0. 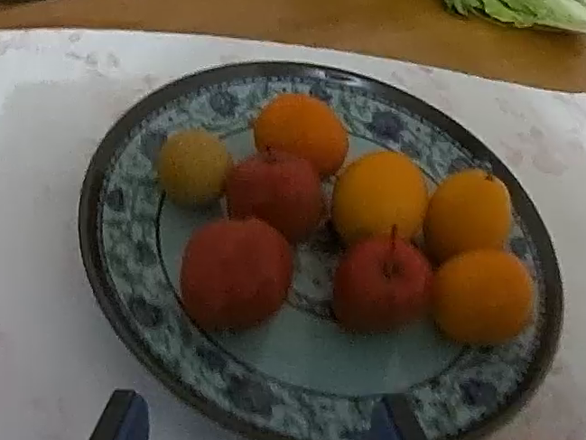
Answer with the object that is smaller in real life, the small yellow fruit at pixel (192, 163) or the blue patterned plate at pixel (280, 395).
The small yellow fruit.
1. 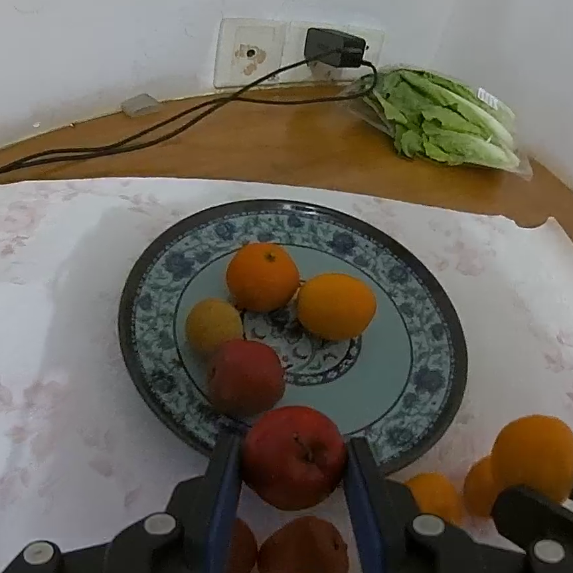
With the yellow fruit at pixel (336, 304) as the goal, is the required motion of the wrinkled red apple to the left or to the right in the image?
Right.
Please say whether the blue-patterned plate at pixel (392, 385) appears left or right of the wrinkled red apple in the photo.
Right.
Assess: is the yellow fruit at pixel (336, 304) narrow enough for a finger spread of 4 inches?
Yep.
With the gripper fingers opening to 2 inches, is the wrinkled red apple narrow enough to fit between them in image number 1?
Yep.
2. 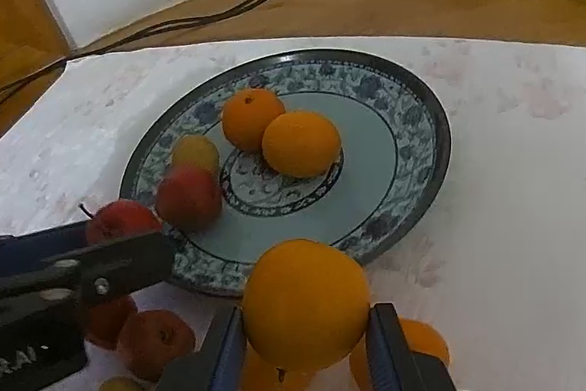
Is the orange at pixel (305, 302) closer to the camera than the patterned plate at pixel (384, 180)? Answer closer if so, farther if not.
Closer.
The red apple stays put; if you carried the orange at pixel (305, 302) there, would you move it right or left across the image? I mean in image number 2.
Left.
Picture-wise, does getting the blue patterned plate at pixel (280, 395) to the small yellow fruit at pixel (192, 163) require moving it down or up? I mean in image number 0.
Up.
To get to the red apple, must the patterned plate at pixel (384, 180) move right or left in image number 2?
Left.
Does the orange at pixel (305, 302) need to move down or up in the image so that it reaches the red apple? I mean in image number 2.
Up.
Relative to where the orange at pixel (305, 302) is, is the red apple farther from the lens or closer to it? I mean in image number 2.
Farther.
